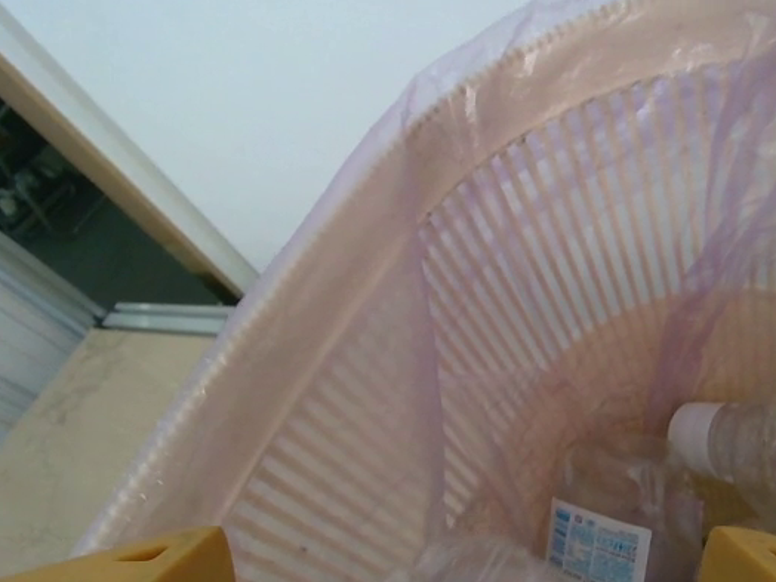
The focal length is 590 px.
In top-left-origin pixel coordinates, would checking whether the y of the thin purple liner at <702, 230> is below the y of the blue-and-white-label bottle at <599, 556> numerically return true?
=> Yes.
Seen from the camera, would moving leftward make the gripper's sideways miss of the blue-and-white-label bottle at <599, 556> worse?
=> Yes.
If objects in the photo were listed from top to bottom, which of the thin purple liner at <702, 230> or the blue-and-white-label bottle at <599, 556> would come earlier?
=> The thin purple liner.
